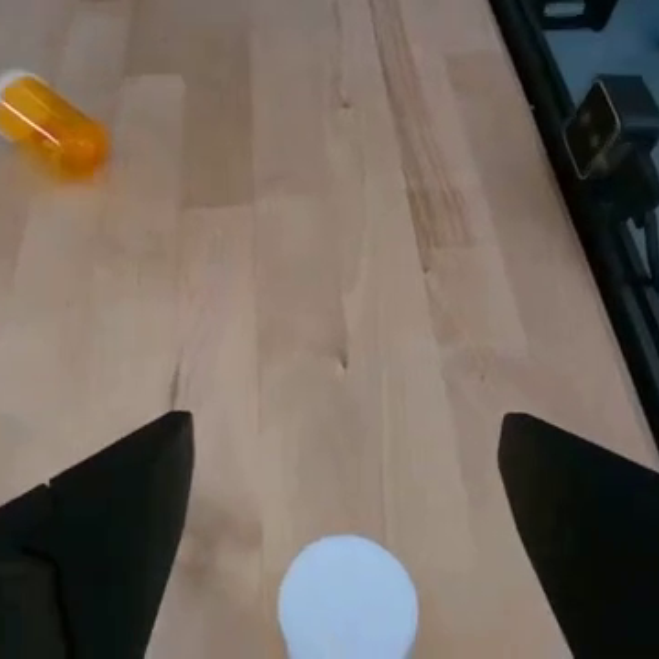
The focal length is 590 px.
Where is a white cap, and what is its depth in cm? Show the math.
Location: (348, 604)
Edges: (279, 596), (416, 596)
Span in pixels = 416 - 279 = 137 px
Actual span ≈ 4.6 cm
Depth = focal length · actual span / span in pixels = 590 · 4.6 / 137 = 19.8 cm
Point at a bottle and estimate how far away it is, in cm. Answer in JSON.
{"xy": [35, 118], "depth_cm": 37.2}
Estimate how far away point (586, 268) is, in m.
0.351
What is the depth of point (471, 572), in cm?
26.2
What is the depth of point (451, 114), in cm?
42.5
